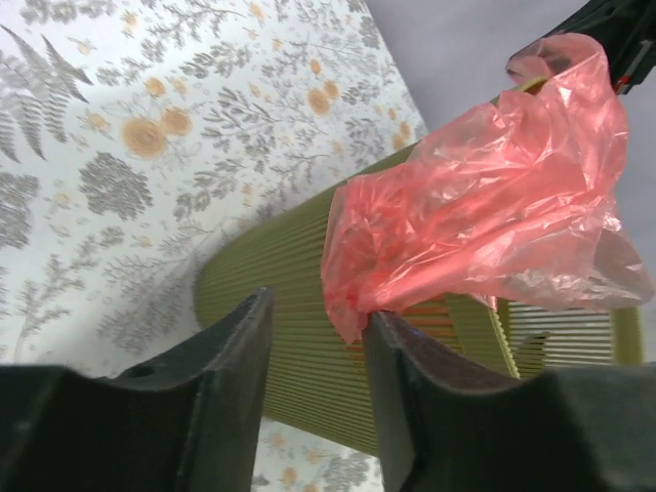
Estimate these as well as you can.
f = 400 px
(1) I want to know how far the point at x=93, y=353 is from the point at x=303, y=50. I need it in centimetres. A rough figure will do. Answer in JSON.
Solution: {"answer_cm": 46}
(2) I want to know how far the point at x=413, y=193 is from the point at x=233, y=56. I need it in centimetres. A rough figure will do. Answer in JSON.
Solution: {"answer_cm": 41}
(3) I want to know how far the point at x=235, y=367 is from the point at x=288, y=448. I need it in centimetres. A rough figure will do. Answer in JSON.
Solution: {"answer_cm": 39}
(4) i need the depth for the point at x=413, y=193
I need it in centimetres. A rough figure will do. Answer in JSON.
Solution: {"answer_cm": 14}
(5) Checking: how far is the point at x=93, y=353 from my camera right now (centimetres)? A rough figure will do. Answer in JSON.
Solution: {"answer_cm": 32}
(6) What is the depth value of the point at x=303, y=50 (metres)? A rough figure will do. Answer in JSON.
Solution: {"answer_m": 0.56}
